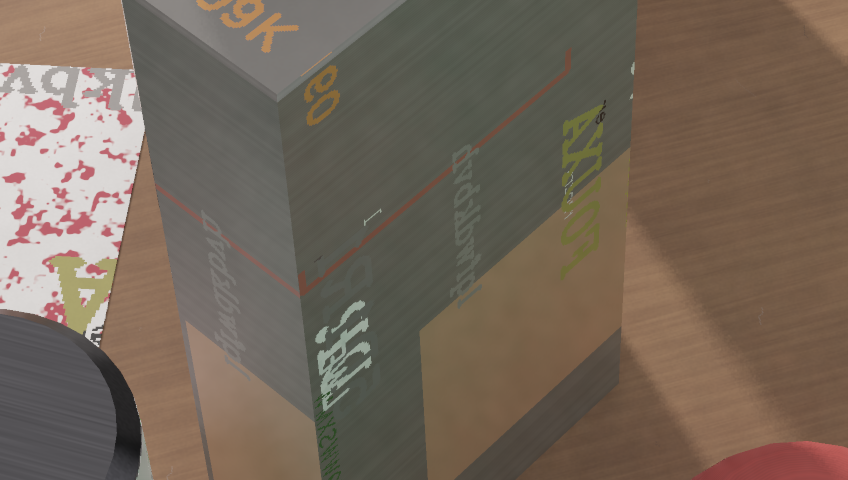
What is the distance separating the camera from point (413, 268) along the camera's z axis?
0.500m

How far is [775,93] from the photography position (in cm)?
67.2

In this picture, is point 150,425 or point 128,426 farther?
point 150,425

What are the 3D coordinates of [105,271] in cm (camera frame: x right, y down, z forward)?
(-8.0, 0.8, 64.2)

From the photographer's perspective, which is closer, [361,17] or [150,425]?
[361,17]

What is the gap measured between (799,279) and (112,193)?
0.177 meters

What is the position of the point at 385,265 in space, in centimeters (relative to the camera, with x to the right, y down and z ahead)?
(-0.7, 0.5, 49.1)

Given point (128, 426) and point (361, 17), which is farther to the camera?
point (128, 426)

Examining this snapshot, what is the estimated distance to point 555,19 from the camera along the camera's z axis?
0.488 meters

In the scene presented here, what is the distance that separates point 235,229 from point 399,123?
1.48 inches

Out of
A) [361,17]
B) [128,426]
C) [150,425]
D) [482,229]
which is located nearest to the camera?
[361,17]

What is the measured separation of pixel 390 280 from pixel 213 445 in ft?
0.263

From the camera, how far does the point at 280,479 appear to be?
1.765 ft

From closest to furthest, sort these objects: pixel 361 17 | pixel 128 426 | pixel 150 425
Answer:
pixel 361 17
pixel 128 426
pixel 150 425

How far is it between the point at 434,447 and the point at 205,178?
0.111 metres

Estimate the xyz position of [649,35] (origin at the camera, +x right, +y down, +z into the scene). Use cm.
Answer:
(6.1, -5.5, 68.7)

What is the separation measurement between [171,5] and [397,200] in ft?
0.208

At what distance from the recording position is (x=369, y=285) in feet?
1.608

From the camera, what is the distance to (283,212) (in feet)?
1.490

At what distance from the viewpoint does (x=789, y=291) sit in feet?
2.074

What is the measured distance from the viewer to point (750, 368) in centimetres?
61.8

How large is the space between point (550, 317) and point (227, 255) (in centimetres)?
10.3

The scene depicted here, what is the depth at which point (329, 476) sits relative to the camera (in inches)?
20.59
